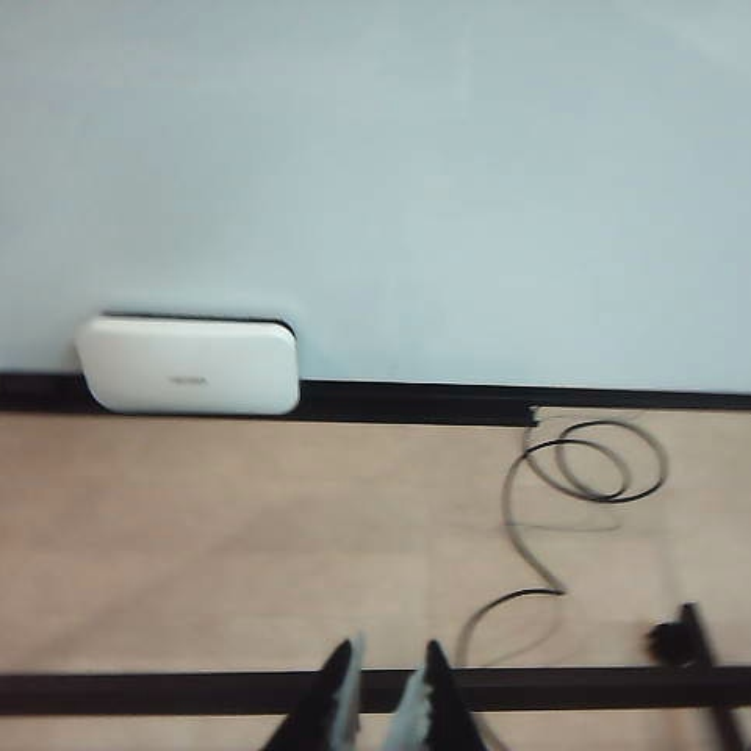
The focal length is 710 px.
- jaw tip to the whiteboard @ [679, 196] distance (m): 0.367
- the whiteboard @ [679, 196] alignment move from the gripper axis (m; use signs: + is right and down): 0.129, 0.045
